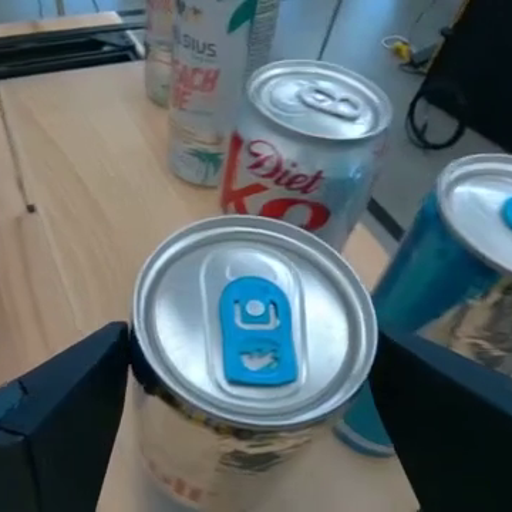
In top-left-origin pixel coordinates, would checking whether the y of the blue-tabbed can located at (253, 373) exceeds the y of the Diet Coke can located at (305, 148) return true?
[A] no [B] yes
[B] yes
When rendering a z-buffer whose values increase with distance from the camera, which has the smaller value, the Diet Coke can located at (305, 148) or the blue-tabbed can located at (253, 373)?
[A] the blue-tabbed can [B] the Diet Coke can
[A] the blue-tabbed can
